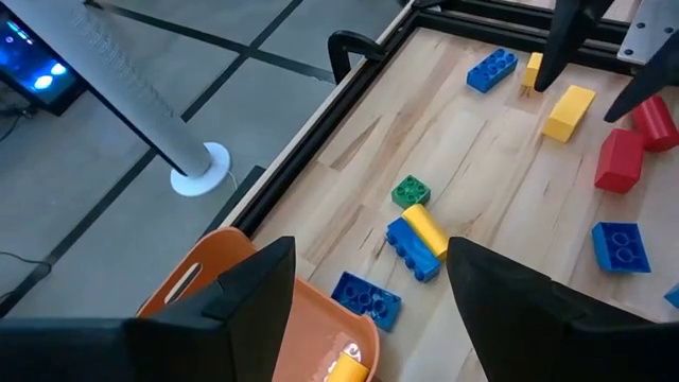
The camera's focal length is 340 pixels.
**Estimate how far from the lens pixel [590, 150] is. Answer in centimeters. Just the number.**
39.7

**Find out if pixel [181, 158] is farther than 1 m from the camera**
Yes.

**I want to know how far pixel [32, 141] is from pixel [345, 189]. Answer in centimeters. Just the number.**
244.2

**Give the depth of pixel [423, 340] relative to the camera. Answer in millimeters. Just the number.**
330

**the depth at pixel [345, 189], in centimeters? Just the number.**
43.1

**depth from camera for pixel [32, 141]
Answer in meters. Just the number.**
2.009

